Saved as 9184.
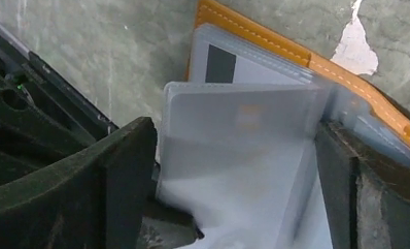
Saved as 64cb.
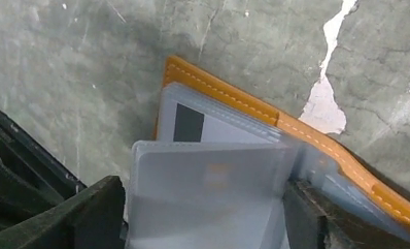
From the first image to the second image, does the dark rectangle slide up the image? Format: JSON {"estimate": "no"}
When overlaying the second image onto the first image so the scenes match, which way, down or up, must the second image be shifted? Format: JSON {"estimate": "up"}
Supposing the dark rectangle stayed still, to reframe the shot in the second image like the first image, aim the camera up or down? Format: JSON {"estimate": "down"}
